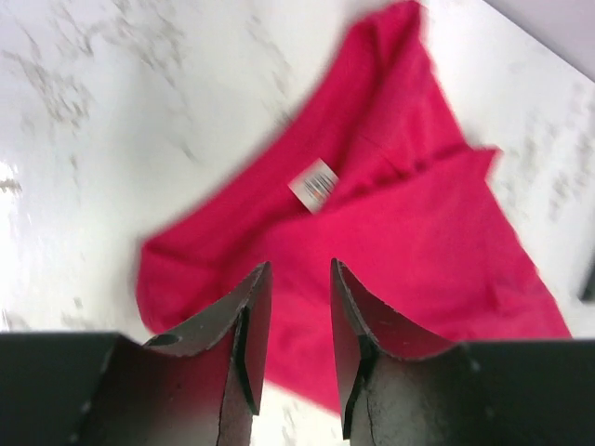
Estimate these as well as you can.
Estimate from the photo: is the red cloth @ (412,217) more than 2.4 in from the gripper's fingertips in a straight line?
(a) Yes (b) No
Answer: a
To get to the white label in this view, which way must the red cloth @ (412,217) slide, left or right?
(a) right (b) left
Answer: b
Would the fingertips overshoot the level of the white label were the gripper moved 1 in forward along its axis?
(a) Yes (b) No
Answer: b
